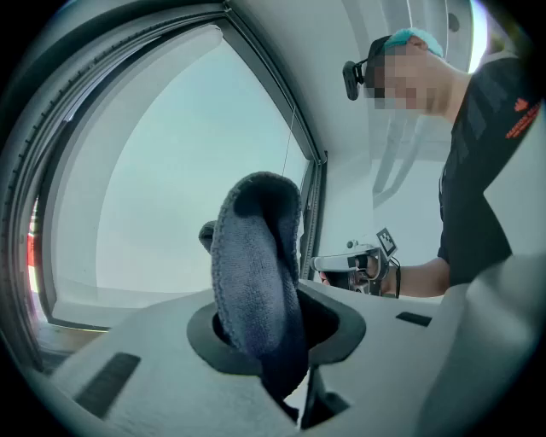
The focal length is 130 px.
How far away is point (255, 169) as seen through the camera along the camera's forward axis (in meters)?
0.442

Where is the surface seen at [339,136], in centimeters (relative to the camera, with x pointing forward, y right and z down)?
(58.5, 36.0, -44.4)

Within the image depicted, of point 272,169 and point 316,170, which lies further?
point 316,170

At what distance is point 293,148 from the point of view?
0.630 m

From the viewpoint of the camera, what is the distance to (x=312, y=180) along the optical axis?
0.713 metres

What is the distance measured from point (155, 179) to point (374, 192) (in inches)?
32.99

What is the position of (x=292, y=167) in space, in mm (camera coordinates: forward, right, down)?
(642, 97, -261)

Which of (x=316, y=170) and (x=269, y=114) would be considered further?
(x=316, y=170)

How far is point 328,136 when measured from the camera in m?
0.608

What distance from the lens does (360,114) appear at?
430 mm

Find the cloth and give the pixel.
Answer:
(257, 265)

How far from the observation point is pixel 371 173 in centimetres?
58.5

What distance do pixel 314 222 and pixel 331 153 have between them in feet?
1.552

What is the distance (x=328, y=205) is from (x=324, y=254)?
26.4cm

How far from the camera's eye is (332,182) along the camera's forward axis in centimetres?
69.1

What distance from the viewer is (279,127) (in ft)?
1.676

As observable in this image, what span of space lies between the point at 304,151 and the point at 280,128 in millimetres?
238
